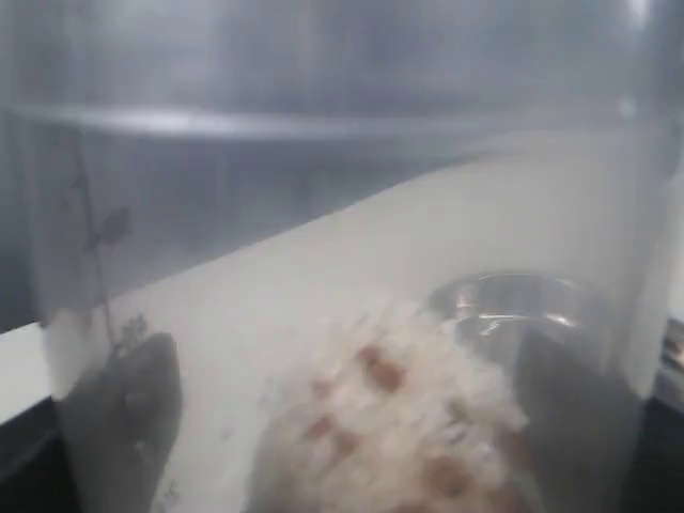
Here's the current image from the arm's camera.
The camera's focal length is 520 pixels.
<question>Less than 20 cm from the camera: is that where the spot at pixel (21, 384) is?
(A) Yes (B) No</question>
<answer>B</answer>
